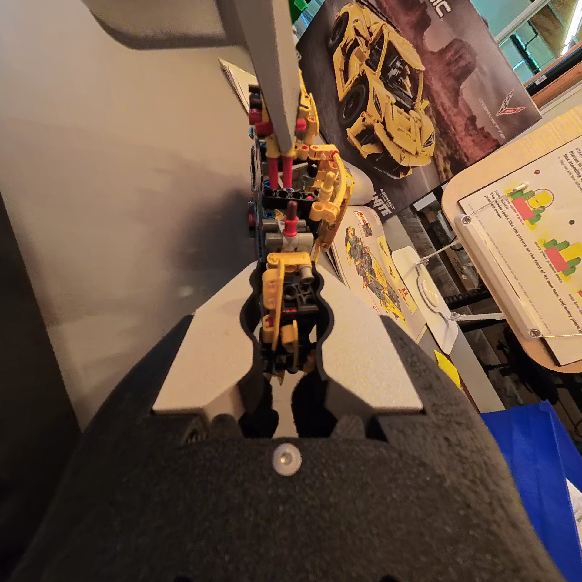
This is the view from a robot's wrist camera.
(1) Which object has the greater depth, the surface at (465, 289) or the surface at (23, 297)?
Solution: the surface at (465, 289)
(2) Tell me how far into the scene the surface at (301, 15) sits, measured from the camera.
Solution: about 88.7 cm
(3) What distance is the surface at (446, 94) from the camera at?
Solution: about 38.9 cm
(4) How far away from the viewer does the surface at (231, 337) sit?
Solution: about 8.4 cm
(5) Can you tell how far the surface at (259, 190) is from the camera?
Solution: about 15.4 cm
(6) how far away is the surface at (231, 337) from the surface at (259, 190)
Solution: about 10.6 cm
